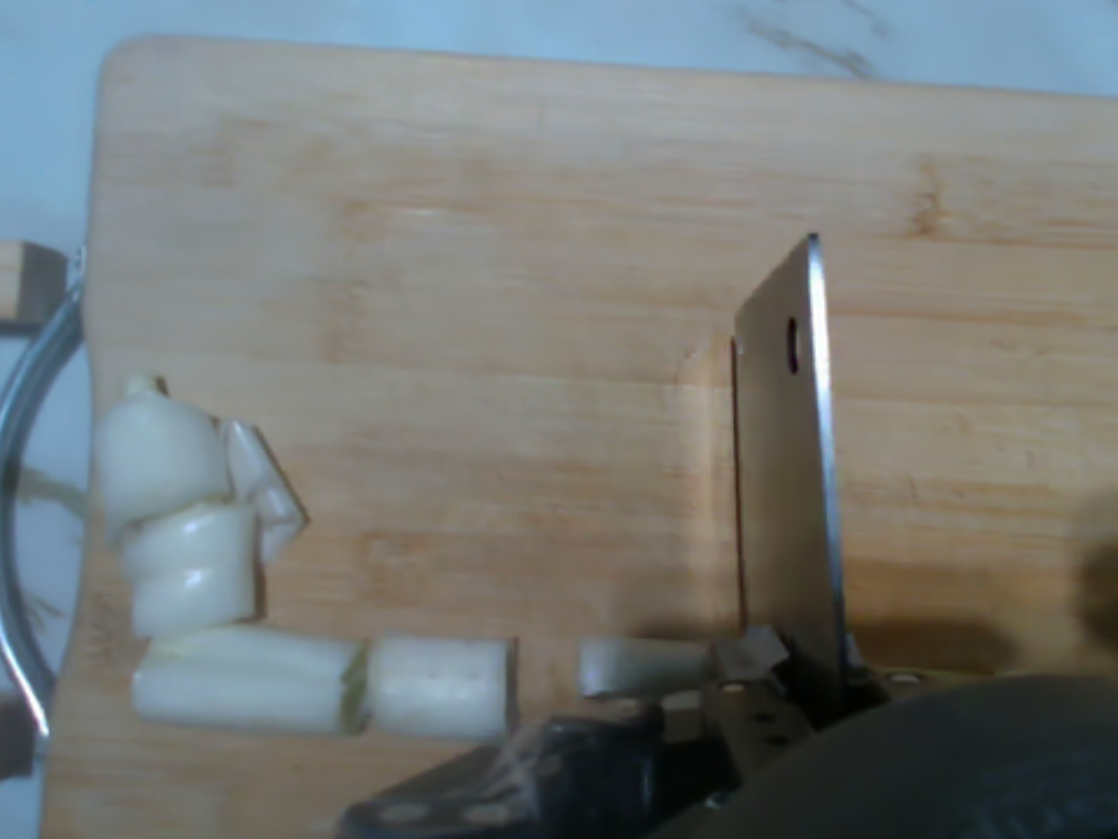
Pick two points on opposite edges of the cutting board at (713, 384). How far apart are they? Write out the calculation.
Actual span: about 13.8 cm
Endpoints: (698, 636), (733, 75)
Span in the image = sqrt((733 - 698)^2 + (636 - 75)^2) = 562 px
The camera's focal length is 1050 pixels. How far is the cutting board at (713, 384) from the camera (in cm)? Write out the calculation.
Distance = focal length * actual span / span in the image = 1050 * 13.8 / 562 = 25.8 cm
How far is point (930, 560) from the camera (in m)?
0.260
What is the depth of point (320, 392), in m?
0.258
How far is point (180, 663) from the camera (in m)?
0.239
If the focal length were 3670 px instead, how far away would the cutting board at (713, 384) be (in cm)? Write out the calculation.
Distance = focal length * actual span / span in the image = 3670 * 13.8 / 562 = 90.1 cm
